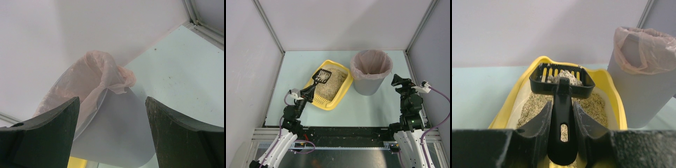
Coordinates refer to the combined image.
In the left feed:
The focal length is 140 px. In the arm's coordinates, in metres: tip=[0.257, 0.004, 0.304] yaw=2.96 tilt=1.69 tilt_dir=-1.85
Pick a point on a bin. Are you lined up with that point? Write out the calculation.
Bin: at (115, 126)
Going straight down, the gripper lands at: (196, 166)
Offset right in the image ≈ -0.069 m
Offset up in the image ≈ 0.039 m
Image right, in the arm's axes = (cos(yaw), sin(yaw)) = (cos(2.96), sin(2.96)) = (-0.984, 0.181)
Image up, in the arm's axes = (-sin(yaw), cos(yaw)) = (-0.181, -0.984)
Move = offset right * image right + offset up * image up = -0.069 * (-0.984, 0.181) + 0.039 * (-0.181, -0.984) = (0.061, -0.051) m
Target = tip + move = (0.257, 0.004) + (0.061, -0.051) = (0.318, -0.047) m
Distance to move = sqrt(0.061^2 + (-0.051)^2) = 0.080 m
Lined up (within 0.02 m)? 0.080 >= 0.02, so no
